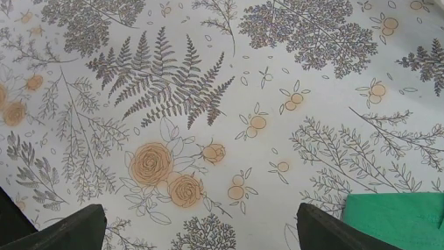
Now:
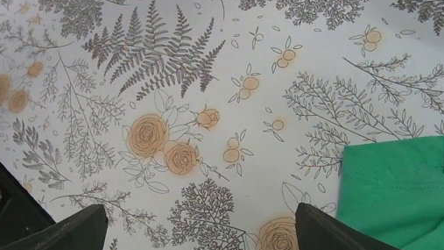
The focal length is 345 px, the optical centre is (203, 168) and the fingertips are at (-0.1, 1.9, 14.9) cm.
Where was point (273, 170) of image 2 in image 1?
[277, 211]
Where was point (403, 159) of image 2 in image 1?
[401, 212]
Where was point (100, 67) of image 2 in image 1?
[104, 88]
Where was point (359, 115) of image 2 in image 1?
[362, 165]
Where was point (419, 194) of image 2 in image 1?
[416, 248]
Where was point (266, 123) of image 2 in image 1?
[271, 164]
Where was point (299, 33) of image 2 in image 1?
[308, 78]
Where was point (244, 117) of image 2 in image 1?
[250, 155]
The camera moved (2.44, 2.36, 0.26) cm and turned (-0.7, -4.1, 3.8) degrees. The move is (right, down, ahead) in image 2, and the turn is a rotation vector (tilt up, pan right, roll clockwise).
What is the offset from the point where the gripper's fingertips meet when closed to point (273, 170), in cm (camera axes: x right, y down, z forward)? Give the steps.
In image 1: (277, 211)
Lens distortion: small
Without the rotation = (277, 211) rotated by (0.7, 4.1, -3.8) degrees = (306, 202)
Disparity in x = 306 - 273 = 33 px
Pixels from centre = 306 - 203 = 103 px
Depth = (focal length * move right - pixels from centre * move ahead) / disparity = (345 * 2.44 - 103 * 0.26) / 33 = (841.8 - 26.78) / 33 = 815.02 / 33 = 24.7 cm
Right of the camera = (x - centre x) * depth / focal length = (273 - 203) * 24.7 / 345 = 5.0 cm
Down from the camera = (y - centre y) * depth / focal length = (170 - 168) * 24.7 / 345 = 0.1 cm
Offset = (right, down, depth) - fingertips = (5.0, 0.1, 24.7) - (-0.1, 1.9, 14.9) = (5.1, -1.8, 9.8) cm
Between the fingers? no
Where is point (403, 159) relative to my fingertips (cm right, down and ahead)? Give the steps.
In image 1: (401, 212)
Lens distortion: small
Without the rotation = (401, 212) rotated by (0.7, 4.1, -3.8) degrees = (437, 195)
Disparity in y = 195 - 159 = 36 px
Pixels from centre = 195 - 168 = 27 px
Depth = (focal length * move down - pixels from centre * move ahead) / disparity = (345 * 2.36 - 27 * 0.26) / 36 = (814.2 - 7.02) / 36 = 807.18 / 36 = 22.4 cm
Right of the camera = (x - centre x) * depth / focal length = (403 - 203) * 22.4 / 345 = 13.0 cm
Down from the camera = (y - centre y) * depth / focal length = (159 - 168) * 22.4 / 345 = -0.6 cm
Offset = (right, down, depth) - fingertips = (13.0, -0.6, 22.4) - (-0.1, 1.9, 14.9) = (13.1, -2.5, 7.5) cm
Between the fingers? no
